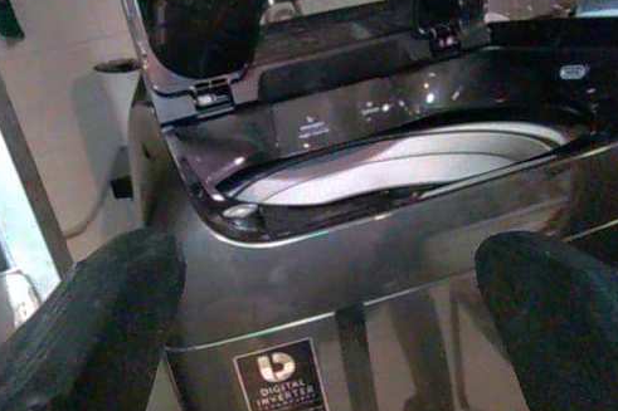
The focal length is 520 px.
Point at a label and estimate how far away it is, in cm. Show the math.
Location: (285, 383)
Opposite edges: (246, 398), (318, 378)
Apparent span = √((318 − 246)² + (398 − 378)²) = 75 px
Actual span ≈ 4.9 cm
Distance from the camera = focal length × actual span ÷ apparent span = 520 × 4.9 ÷ 75 = 34.0 cm
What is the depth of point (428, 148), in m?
0.646
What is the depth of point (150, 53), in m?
0.570
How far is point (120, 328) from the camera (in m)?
0.072
